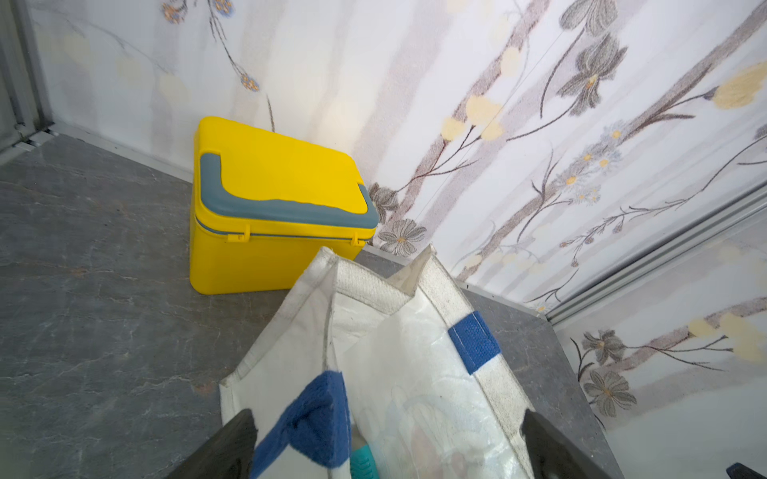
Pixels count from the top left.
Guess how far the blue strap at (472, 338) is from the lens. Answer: 24.2 centimeters
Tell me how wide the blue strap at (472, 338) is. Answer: 3.3 centimeters
